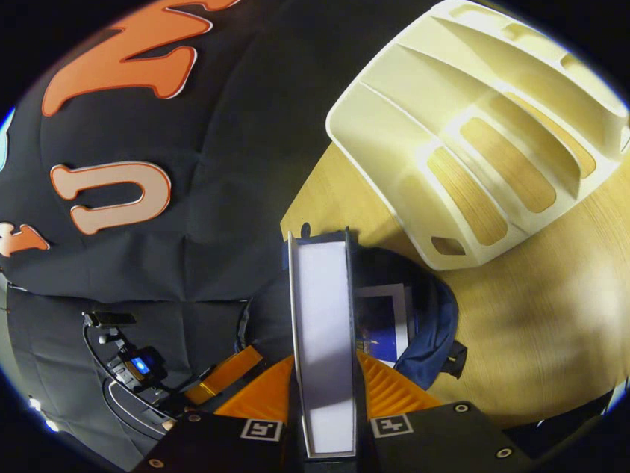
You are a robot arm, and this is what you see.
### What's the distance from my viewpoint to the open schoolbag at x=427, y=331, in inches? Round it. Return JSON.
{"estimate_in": 12}

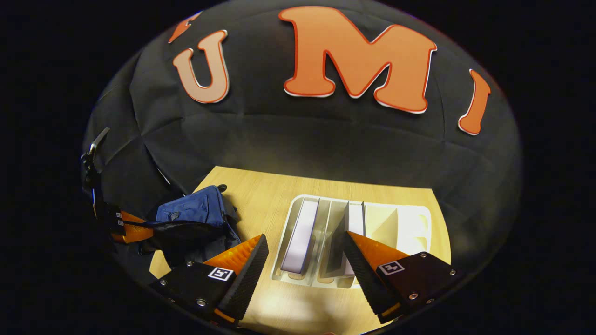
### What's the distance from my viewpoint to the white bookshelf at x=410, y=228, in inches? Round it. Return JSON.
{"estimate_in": 10}

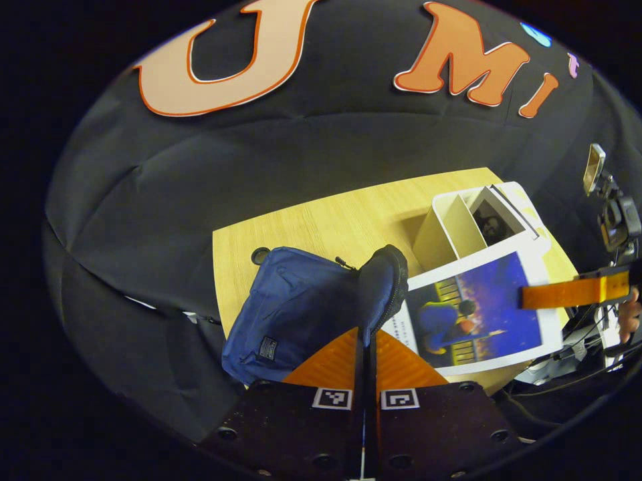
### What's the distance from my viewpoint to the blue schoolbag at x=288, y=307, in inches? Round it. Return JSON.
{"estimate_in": 15}

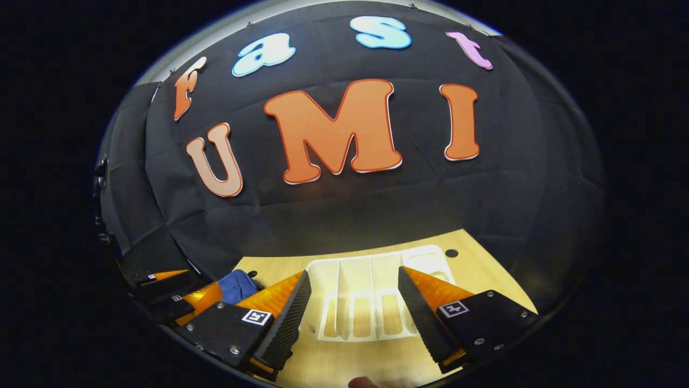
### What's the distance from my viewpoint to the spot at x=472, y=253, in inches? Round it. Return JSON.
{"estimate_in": 20}

